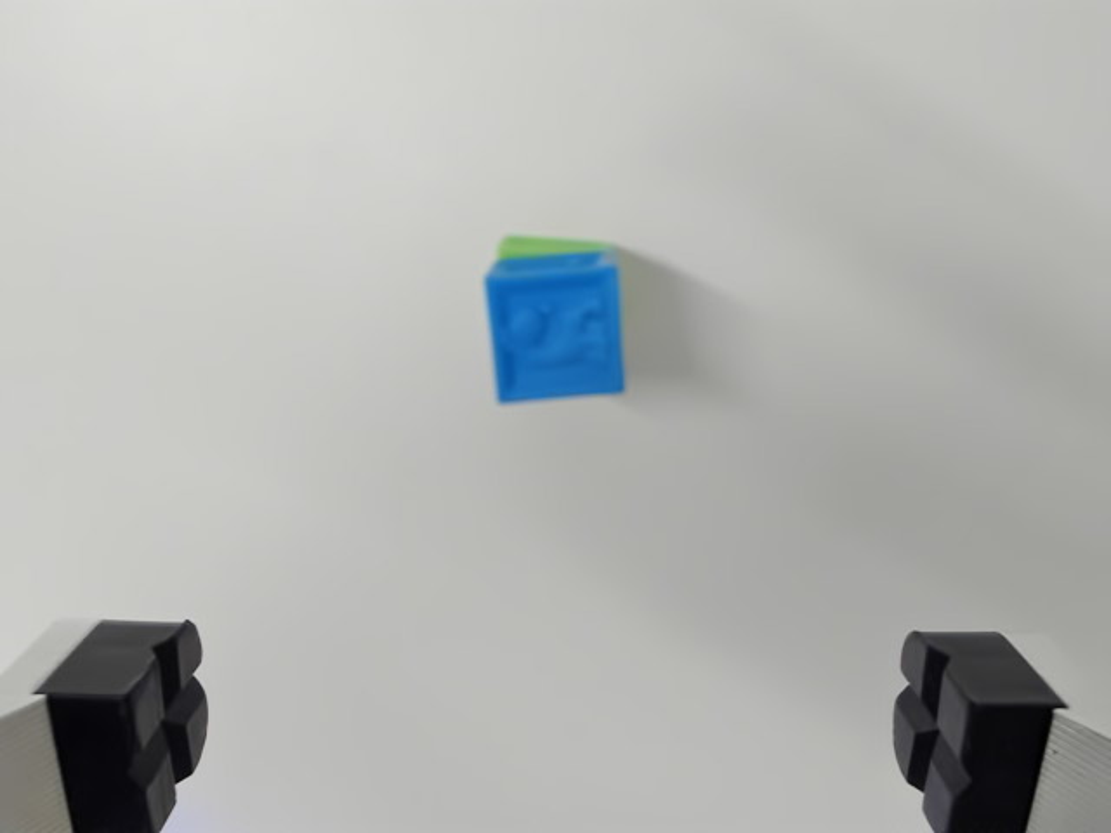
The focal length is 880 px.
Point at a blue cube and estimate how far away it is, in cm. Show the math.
Pixel: (558, 302)
Opposite edges: (550, 255), (561, 395)
Span in the image = √((561 - 550)² + (395 - 255)²) = 140 px
Physical span ≈ 6.1 cm
Depth = focal length · physical span / span in the image = 880 · 6.1 / 140 = 38.3 cm
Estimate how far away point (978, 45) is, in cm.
42.4
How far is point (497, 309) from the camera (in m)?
0.357
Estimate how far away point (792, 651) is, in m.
0.506
